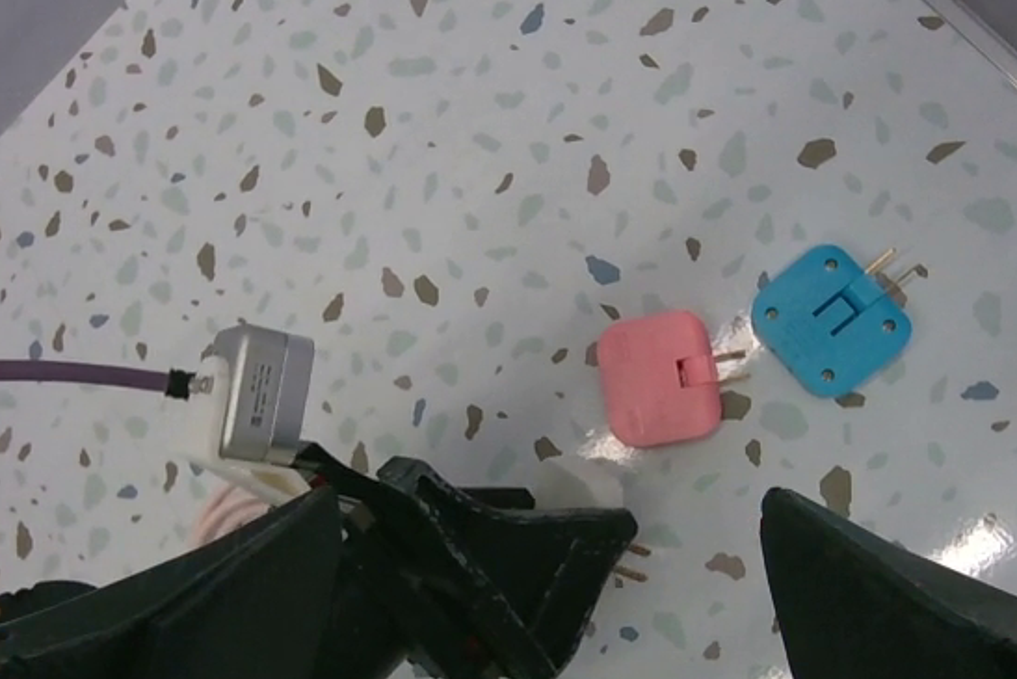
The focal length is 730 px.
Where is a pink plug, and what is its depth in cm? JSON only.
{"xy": [662, 376], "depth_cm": 36.5}
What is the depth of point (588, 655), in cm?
38.1
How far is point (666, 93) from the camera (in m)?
0.391
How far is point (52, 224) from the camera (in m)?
0.499
